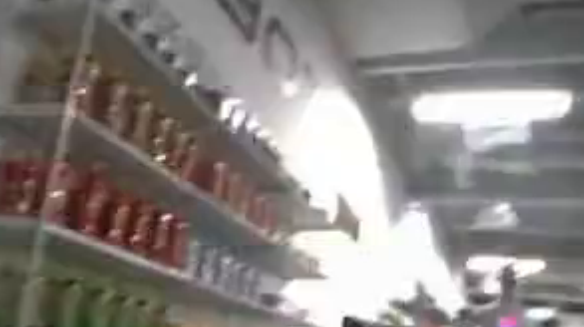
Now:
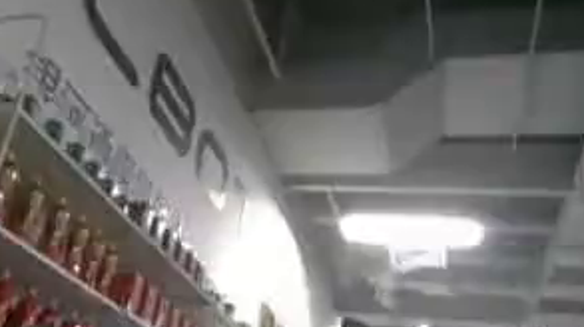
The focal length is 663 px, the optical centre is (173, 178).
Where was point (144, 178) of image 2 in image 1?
[211, 69]
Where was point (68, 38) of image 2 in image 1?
out of view
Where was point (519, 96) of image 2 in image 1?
out of view
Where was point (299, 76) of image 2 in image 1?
out of view
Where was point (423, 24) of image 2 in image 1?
out of view
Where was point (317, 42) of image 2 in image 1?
out of view
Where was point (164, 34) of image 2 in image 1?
out of view
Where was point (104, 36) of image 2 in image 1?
out of view
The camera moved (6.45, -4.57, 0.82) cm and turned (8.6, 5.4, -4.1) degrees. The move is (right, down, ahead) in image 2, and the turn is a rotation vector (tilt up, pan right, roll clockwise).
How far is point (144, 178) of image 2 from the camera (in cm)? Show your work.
Match in image 1: (211, 69)
Lens distortion: small
Without the rotation = (211, 69) rotated by (-8.6, -5.4, 4.1) degrees = (152, 170)
Disparity in x = 152 - 144 = 8 px, too small to triangulate
Depth: about 356.7 cm
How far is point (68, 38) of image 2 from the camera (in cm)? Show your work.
Match in image 1: out of view, so can't triangulate
Depth: about 292.6 cm
